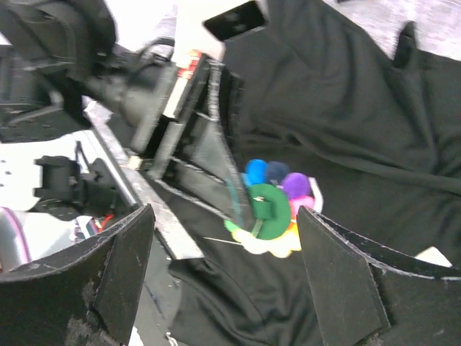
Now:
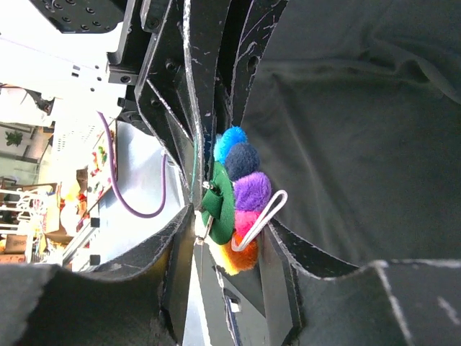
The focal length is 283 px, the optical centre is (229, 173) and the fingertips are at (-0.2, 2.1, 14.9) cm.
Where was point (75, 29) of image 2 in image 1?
[22, 140]
